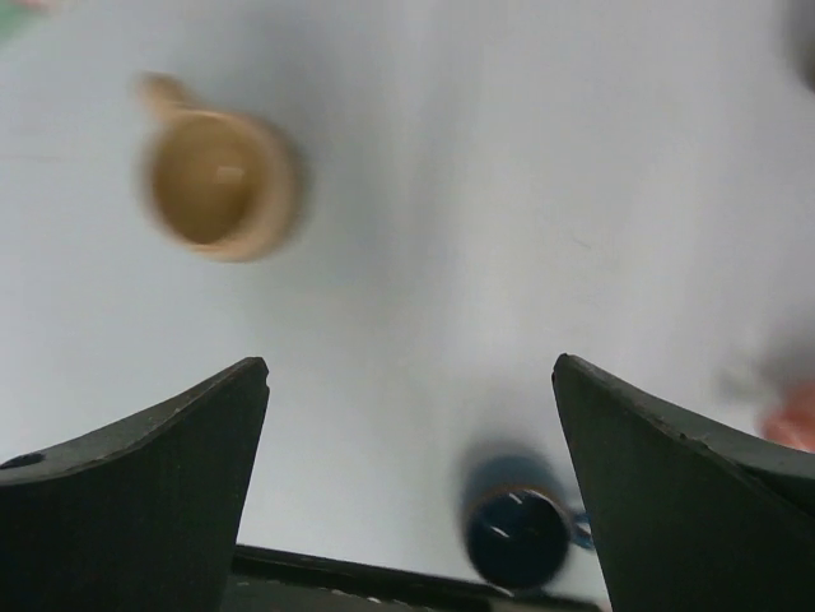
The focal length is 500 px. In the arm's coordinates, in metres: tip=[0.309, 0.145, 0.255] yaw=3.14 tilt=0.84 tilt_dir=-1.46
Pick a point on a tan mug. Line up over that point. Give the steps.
Tan mug: pixel (222, 168)
Spot straight below the gripper: (453, 312)
Offset right in the image ≈ -0.171 m
Offset up in the image ≈ 0.110 m
Image right, in the arm's axes = (cos(yaw), sin(yaw)) = (cos(3.14), sin(3.14)) = (-1.000, 0.002)
Image up, in the arm's axes = (-sin(yaw), cos(yaw)) = (-0.002, -1.000)
Move = offset right * image right + offset up * image up = -0.171 * (-1.000, 0.002) + 0.110 * (-0.002, -1.000) = (0.171, -0.110) m
New position = tip + move = (0.309, 0.145) + (0.171, -0.110) = (0.480, 0.035) m
Distance to move = sqrt(0.171^2 + (-0.110)^2) = 0.203 m
Lined up already (within 0.02 m)? 0.203 >= 0.02, so no
